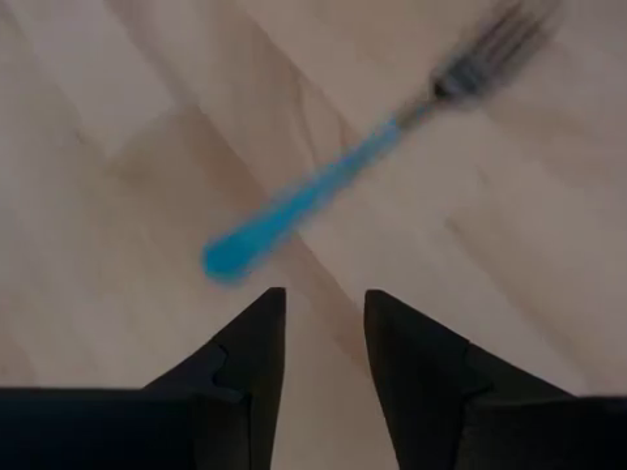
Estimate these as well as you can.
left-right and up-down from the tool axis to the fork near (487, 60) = Right by 7.0 cm, up by 6.6 cm.
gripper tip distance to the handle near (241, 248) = 6.6 cm.
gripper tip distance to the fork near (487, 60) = 13.4 cm.
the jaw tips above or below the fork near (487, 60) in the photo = Below.
